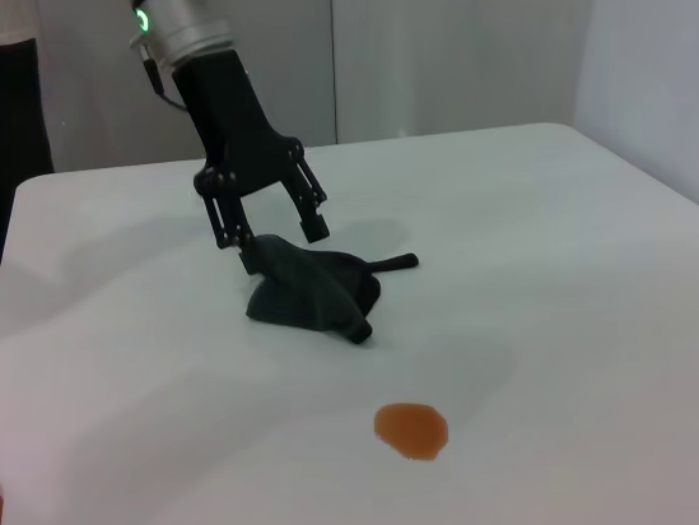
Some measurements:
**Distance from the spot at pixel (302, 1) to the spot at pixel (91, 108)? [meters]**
0.544

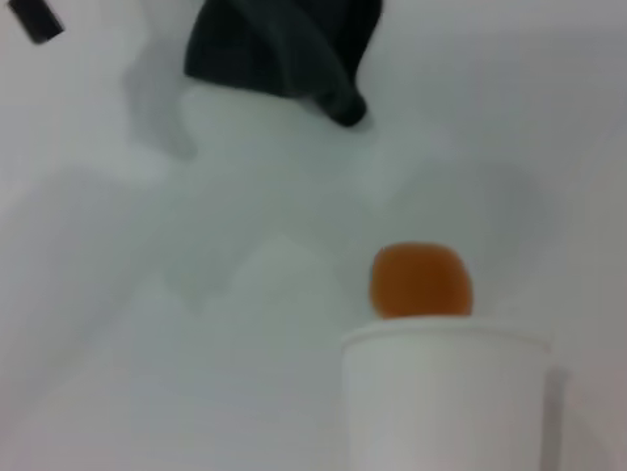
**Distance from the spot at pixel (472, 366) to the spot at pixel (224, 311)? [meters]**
0.119

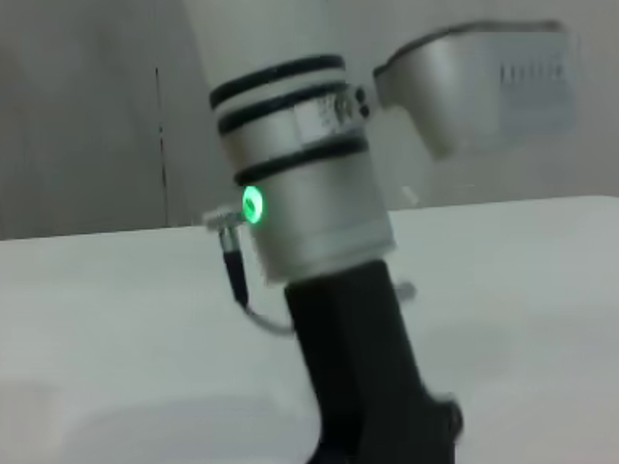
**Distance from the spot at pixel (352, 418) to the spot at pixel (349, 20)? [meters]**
1.435

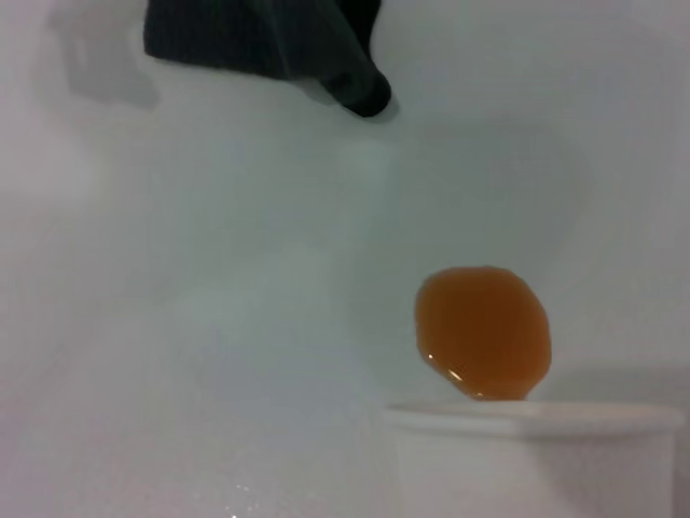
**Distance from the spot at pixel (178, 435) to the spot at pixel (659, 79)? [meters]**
0.207

